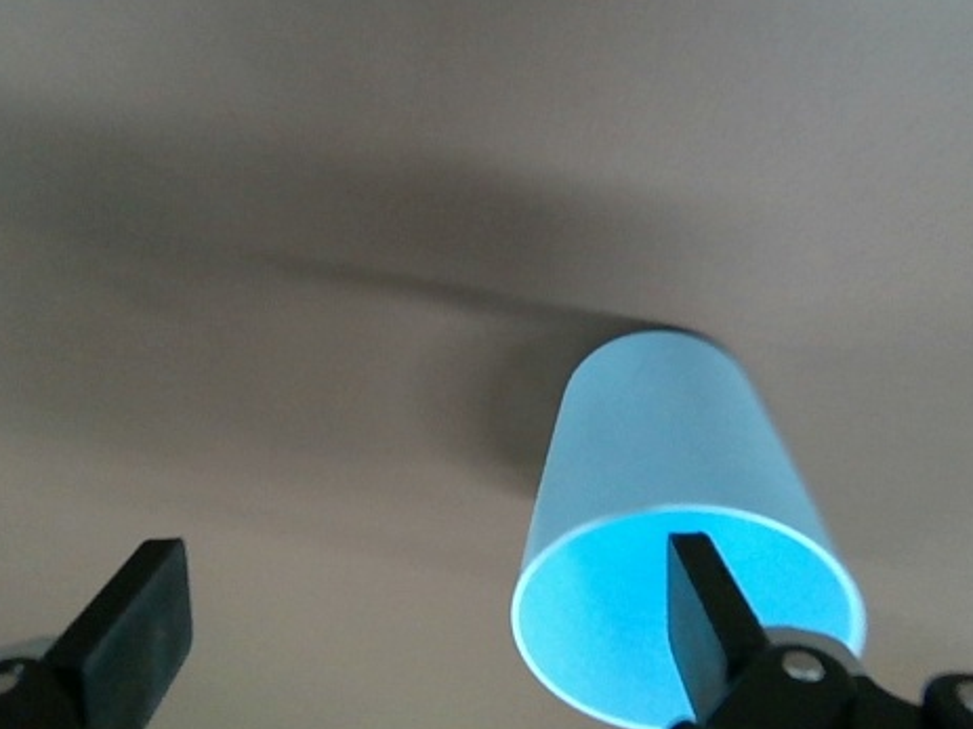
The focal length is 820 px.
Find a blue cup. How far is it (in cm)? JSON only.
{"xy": [669, 446], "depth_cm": 18.5}
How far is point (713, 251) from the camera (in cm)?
22.7
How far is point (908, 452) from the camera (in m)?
0.25
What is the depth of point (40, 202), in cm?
24.8
